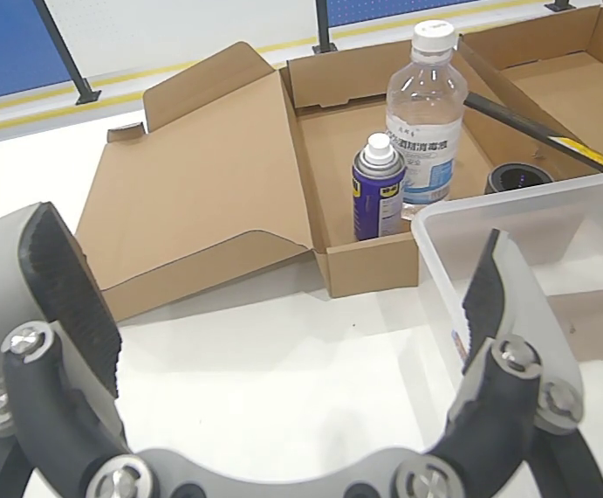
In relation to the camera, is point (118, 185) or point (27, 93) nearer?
point (118, 185)

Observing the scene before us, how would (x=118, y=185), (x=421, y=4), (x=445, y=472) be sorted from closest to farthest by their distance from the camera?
1. (x=445, y=472)
2. (x=118, y=185)
3. (x=421, y=4)

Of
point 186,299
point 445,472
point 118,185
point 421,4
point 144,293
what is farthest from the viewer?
point 421,4

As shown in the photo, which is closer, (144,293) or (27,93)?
(144,293)

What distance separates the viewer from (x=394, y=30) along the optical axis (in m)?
2.415

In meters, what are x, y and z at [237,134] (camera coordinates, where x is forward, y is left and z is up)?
(0.461, 0.072, 0.128)

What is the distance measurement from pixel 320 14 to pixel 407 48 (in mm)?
2069

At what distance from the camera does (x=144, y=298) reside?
0.365 metres

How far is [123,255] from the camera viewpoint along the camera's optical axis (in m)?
0.421

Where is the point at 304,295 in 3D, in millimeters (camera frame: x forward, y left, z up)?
(387, -2, -42)

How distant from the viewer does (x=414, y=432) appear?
0.307 meters

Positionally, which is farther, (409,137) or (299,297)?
(299,297)

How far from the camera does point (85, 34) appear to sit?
2162mm

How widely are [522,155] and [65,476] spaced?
1.414 ft

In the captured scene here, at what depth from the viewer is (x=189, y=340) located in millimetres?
371

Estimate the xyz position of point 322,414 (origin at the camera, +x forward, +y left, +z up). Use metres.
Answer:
(0.321, -0.015, -0.122)

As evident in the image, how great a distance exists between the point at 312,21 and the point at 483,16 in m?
1.022

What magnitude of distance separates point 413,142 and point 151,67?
2481 mm

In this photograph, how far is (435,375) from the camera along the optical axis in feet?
1.084

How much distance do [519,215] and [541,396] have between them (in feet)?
0.838

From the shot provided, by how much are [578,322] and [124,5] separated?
251.9 centimetres

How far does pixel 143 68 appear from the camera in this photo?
7.772ft

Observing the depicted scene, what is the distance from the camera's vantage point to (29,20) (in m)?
2.044
